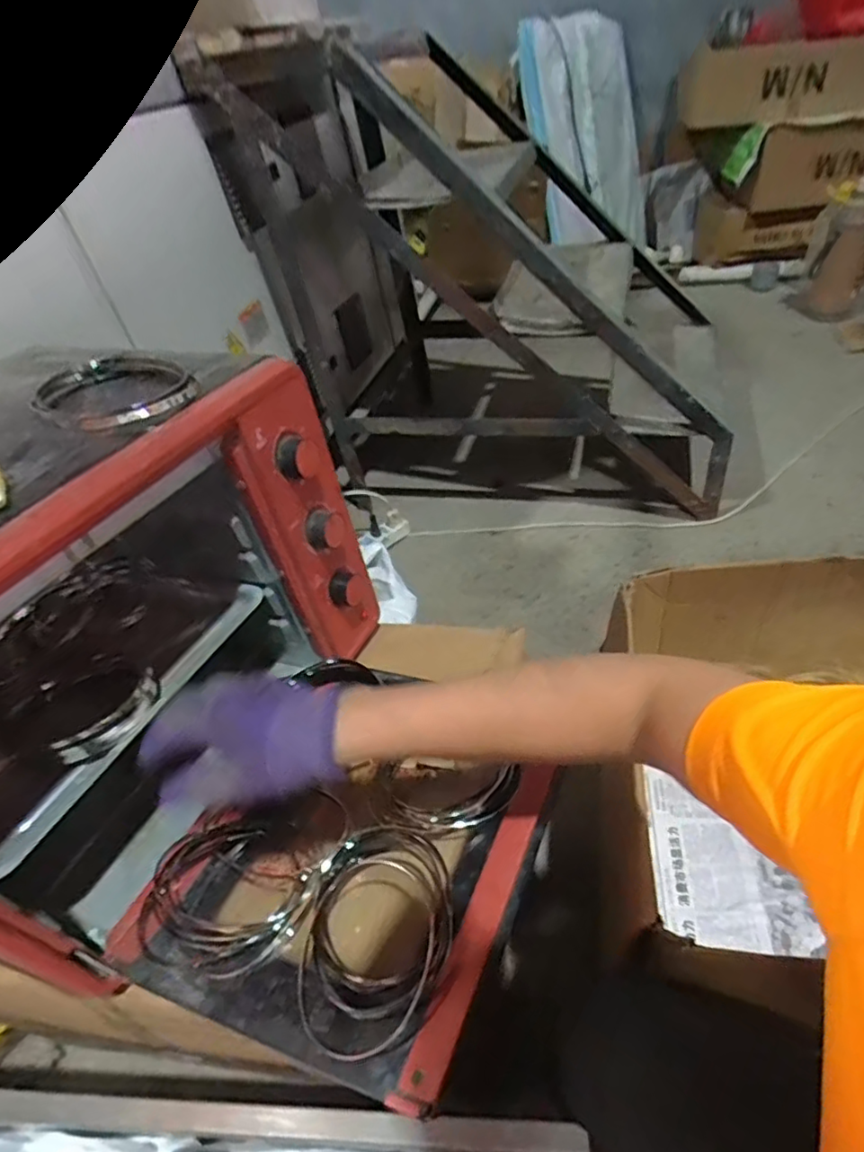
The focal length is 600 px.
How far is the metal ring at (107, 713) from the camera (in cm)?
49.7
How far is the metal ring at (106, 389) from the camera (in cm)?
45.1
